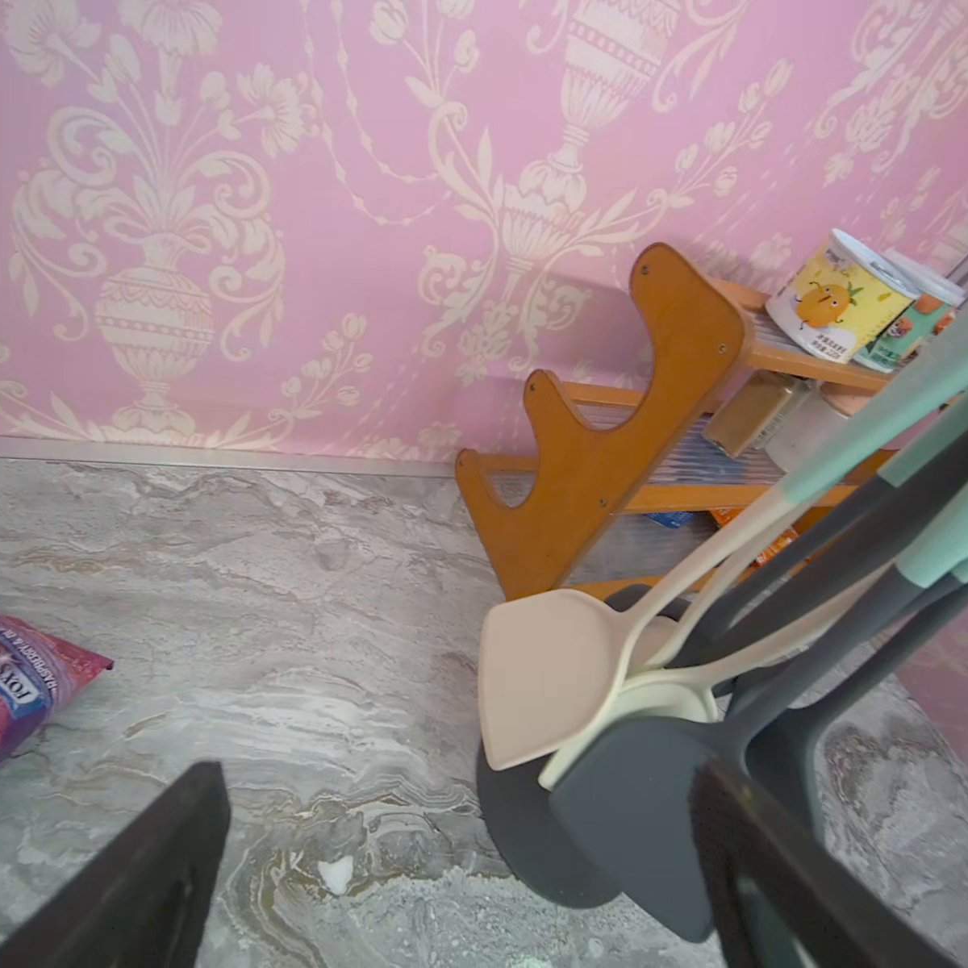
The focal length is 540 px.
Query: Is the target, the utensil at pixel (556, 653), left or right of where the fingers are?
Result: right
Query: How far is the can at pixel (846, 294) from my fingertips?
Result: 0.428 metres
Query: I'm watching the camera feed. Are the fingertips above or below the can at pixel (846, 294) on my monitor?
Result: below
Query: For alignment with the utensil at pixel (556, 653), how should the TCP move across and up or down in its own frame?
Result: 0.054 metres to the right, 0.138 metres down
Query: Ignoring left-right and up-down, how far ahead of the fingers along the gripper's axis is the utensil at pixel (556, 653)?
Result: 0.173 metres
